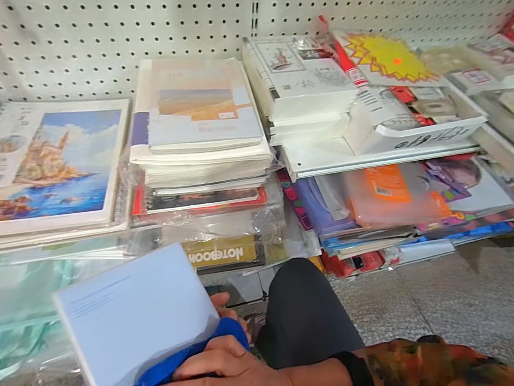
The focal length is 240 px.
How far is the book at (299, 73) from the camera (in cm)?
43.3
